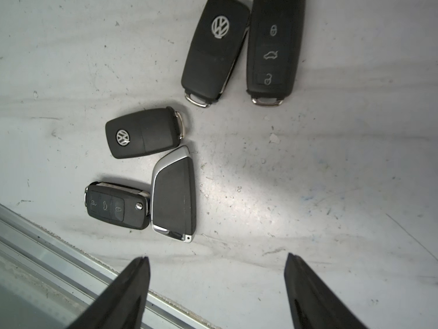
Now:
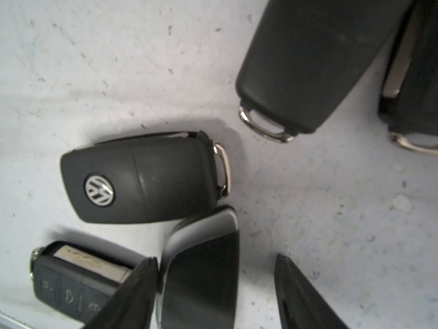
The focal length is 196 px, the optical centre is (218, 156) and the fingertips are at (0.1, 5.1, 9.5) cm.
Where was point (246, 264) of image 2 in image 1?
[201, 185]
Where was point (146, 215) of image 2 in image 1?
[144, 149]
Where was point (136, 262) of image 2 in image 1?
[142, 187]
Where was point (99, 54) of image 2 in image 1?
[124, 76]
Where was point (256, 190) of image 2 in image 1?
[201, 138]
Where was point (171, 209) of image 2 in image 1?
[156, 145]
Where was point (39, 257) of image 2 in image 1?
[89, 187]
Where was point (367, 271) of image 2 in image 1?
[266, 183]
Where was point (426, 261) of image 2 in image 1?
[295, 172]
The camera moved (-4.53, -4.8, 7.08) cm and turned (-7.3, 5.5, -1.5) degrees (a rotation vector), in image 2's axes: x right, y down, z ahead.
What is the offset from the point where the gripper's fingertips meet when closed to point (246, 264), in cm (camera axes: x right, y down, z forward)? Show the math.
Match in image 1: (201, 185)
Lens distortion: small
Without the rotation = (201, 185) rotated by (7.3, -5.5, 1.5) degrees = (182, 159)
Shift in y = 159 − 264 = -105 px
Pixels from centre = 159 − 156 = 3 px
Depth = (focal length × move down − pixels from centre × move ahead) ÷ shift = (196 × (-4.8) − 3 × 7.08) ÷ (-105) = (-940.8 − 21.24) ÷ (-105) = -962.04 ÷ (-105) = 9.2 cm
Right of the camera ≈ 1.3 cm
Down from the camera ≈ 4.7 cm
From the fingertips = (right, down, depth) − fingertips = (1.3, 4.7, 9.2) − (0.1, 5.1, 9.5) = (1.2, -0.4, -0.3) cm
Between the fingers? yes
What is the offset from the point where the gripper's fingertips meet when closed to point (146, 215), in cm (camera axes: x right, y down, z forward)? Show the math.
Match in image 1: (144, 149)
Lens distortion: small
Without the rotation = (144, 149) rotated by (7.3, -5.5, 1.5) degrees = (121, 121)
Shift in y = 121 − 215 = -94 px
Pixels from centre = 121 − 156 = -35 px
Depth = (focal length × move down − pixels from centre × move ahead) ÷ shift = (196 × (-4.8) − (-35) × 7.08) ÷ (-94) = (-940.8 − (-247.8)) ÷ (-94) = -693 ÷ (-94) = 7.4 cm
Right of the camera = (x − centre x) × depth ÷ focal length = (146 − 218) × 7.4 ÷ 196 = -2.7 cm
Down from the camera = (y − centre y) × depth ÷ focal length = (215 − 156) × 7.4 ÷ 196 = 2.2 cm
From the fingertips = (right, down, depth) − fingertips = (-2.7, 2.2, 7.4) − (0.1, 5.1, 9.5) = (-2.8, -2.9, -2.1) cm
Between the fingers? no
